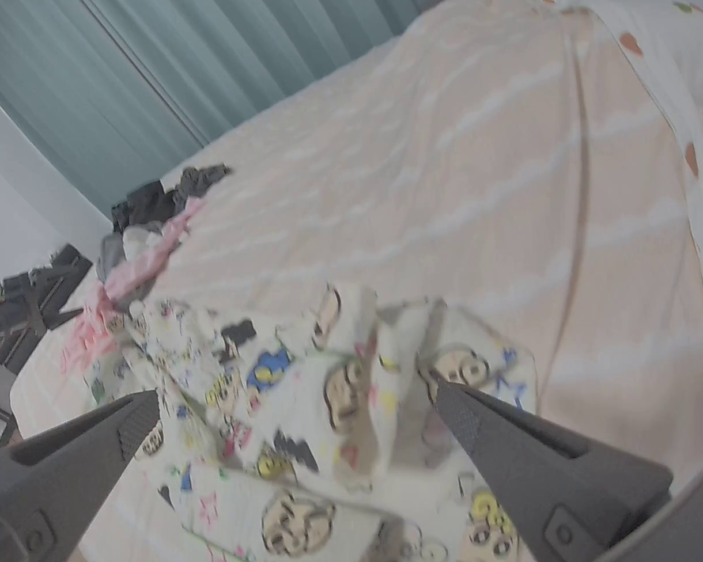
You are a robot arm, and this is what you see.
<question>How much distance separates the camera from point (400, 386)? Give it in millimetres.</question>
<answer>Approximately 158 millimetres.</answer>
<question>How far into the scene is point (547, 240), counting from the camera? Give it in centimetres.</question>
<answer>Approximately 18.2 centimetres.</answer>
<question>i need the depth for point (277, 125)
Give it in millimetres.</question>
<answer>Approximately 849 millimetres.</answer>
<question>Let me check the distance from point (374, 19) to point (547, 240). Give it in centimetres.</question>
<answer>Approximately 137.5 centimetres.</answer>
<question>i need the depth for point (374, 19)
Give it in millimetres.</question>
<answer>Approximately 1020 millimetres.</answer>
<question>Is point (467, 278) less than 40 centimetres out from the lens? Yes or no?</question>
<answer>Yes.</answer>
